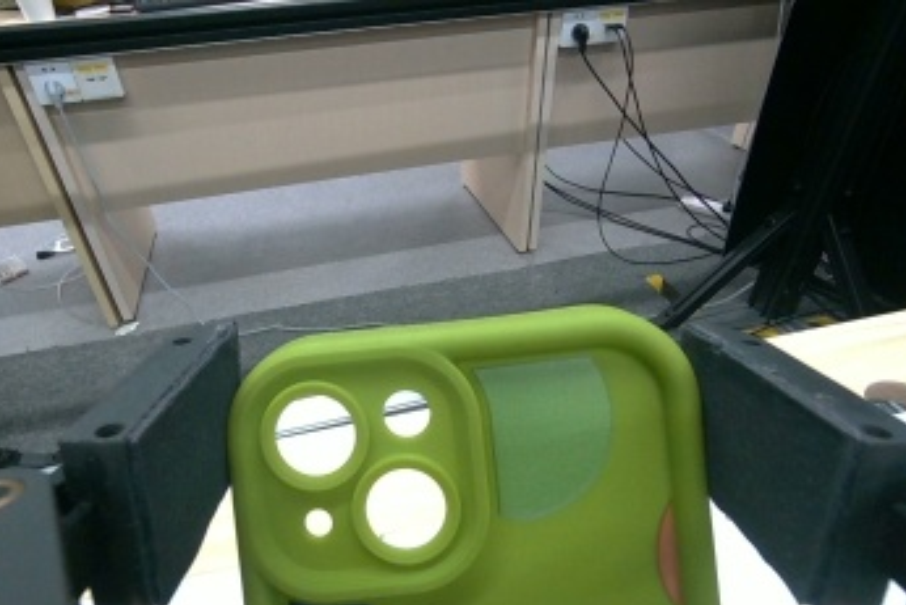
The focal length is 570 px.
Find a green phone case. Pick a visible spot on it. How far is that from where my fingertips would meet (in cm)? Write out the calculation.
Where the fingertips would meet: at (458, 353), depth ≈ 11.4 cm
Green phone case: at (472, 485), depth ≈ 8.8 cm
Forward = object depth − fingertip depth = 8.8 − 11.4 = -2.6 cm
Right of the fingertips ≈ 0.0 cm
Down from the fingertips ≈ 1.9 cm
Straight-line distance = √(forward² + right² + down²) = √((-2.6)² + 0.0² + 1.9²) = 3.2 cm
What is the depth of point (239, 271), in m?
1.797
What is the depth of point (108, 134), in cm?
134.1
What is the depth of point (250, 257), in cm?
185.3
